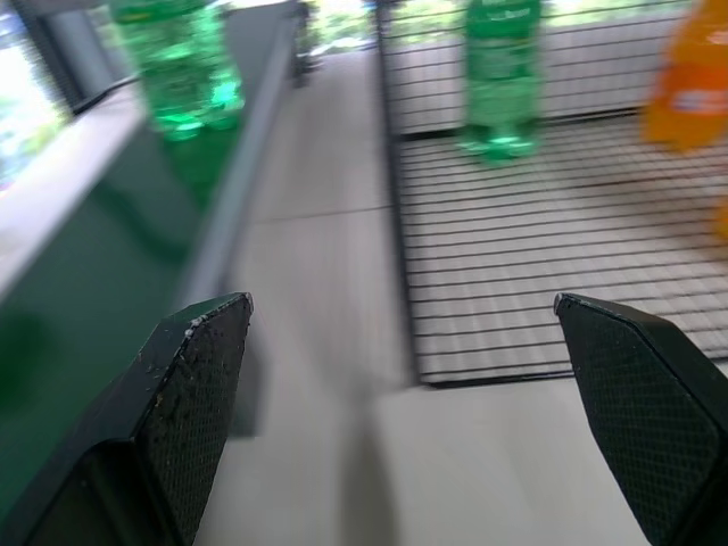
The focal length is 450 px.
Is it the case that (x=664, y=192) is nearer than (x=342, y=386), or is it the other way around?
(x=342, y=386)

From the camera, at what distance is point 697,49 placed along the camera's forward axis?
295 mm

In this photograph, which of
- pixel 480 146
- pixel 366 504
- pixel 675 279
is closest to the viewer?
pixel 366 504

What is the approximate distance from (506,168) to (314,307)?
0.198 meters

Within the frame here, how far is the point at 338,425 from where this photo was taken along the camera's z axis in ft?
0.659

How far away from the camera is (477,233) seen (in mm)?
295

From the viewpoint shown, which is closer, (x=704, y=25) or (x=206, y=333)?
(x=206, y=333)

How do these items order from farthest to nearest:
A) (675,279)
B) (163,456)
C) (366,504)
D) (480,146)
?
(480,146)
(675,279)
(366,504)
(163,456)

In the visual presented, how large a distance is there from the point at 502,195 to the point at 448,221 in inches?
2.01

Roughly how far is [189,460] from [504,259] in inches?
9.35

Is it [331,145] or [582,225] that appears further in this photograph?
[331,145]

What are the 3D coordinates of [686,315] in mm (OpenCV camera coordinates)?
(166, 21, 229)

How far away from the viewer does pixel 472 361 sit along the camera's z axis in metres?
0.221

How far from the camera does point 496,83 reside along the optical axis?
30.6 cm

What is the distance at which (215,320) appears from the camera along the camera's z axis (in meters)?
0.083

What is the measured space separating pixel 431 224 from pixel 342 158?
0.384 feet

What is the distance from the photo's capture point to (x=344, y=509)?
17.4cm

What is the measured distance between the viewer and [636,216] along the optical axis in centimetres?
29.3

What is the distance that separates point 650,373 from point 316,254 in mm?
238

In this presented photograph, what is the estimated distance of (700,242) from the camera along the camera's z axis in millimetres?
267

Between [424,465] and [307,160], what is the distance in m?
0.274

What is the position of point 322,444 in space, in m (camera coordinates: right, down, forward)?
(-0.018, 0.074, 0.195)

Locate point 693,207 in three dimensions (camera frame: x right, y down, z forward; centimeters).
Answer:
(21.8, -4.4, 29.3)
